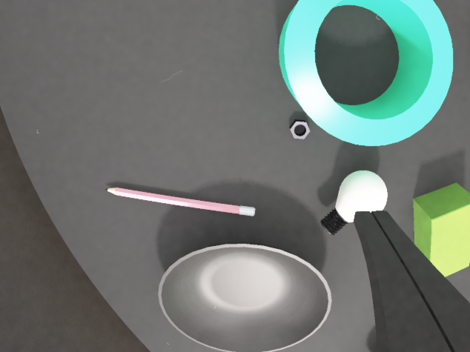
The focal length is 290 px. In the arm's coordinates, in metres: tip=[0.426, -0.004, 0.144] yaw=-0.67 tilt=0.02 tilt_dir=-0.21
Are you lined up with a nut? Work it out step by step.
Nut: pixel (303, 133)
Going straight down, the gripper lands at: (319, 137)
Gap right in the image ~ -0.013 m
Gap up in the image ~ 0.004 m
Image right, in the arm's axes = (cos(yaw), sin(yaw)) = (cos(-0.67), sin(-0.67)) = (0.784, -0.621)
Image up, in the arm's axes = (-sin(yaw), cos(yaw)) = (0.621, 0.784)
Move = gap right * image right + gap up * image up = -0.013 * (0.784, -0.621) + 0.004 * (0.621, 0.784) = (-0.008, 0.011) m
Target = tip + move = (0.426, -0.004) + (-0.008, 0.011) = (0.418, 0.007) m
Length of the move = sqrt((-0.008)**2 + 0.011**2) = 0.014 m
Lined up (within 0.02 m)? 0.014 < 0.02, so yes
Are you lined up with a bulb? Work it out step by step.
Bulb: pixel (356, 198)
Going straight down, the gripper lands at: (319, 137)
Gap right in the image ~ 0.024 m
Gap up in the image ~ -0.035 m
Image right, in the arm's axes = (cos(yaw), sin(yaw)) = (cos(-0.67), sin(-0.67)) = (0.784, -0.621)
Image up, in the arm's axes = (-sin(yaw), cos(yaw)) = (0.621, 0.784)
Move = gap right * image right + gap up * image up = 0.024 * (0.784, -0.621) + (-0.035) * (0.621, 0.784) = (-0.003, -0.042) m
Target = tip + move = (0.426, -0.004) + (-0.003, -0.042) = (0.423, -0.046) m
Length of the move = sqrt((-0.003)**2 + (-0.042)**2) = 0.042 m
Lined up (within 0.02 m)? 0.042 >= 0.02, so no
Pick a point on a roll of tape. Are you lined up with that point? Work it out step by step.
Roll of tape: pixel (408, 84)
Going straight down, the gripper lands at: (319, 137)
Gap right in the image ~ 0.057 m
Gap up in the image ~ 0.048 m
Image right, in the arm's axes = (cos(yaw), sin(yaw)) = (cos(-0.67), sin(-0.67)) = (0.784, -0.621)
Image up, in the arm's axes = (-sin(yaw), cos(yaw)) = (0.621, 0.784)
Move = gap right * image right + gap up * image up = 0.057 * (0.784, -0.621) + 0.048 * (0.621, 0.784) = (0.074, 0.002) m
Target = tip + move = (0.426, -0.004) + (0.074, 0.002) = (0.500, -0.002) m
Length of the move = sqrt(0.074**2 + 0.002**2) = 0.074 m
Lined up (within 0.02 m)? 0.074 >= 0.02, so no
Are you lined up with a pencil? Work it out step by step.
Pencil: pixel (184, 201)
Going straight down, the gripper lands at: (319, 137)
Gap right in the image ~ -0.107 m
Gap up in the image ~ -0.053 m
Image right, in the arm's axes = (cos(yaw), sin(yaw)) = (cos(-0.67), sin(-0.67)) = (0.784, -0.621)
Image up, in the arm's axes = (-sin(yaw), cos(yaw)) = (0.621, 0.784)
Move = gap right * image right + gap up * image up = -0.107 * (0.784, -0.621) + (-0.053) * (0.621, 0.784) = (-0.117, 0.025) m
Target = tip + move = (0.426, -0.004) + (-0.117, 0.025) = (0.309, 0.021) m
Length of the move = sqrt((-0.117)**2 + 0.025**2) = 0.120 m
Lined up (within 0.02 m)? 0.120 >= 0.02, so no
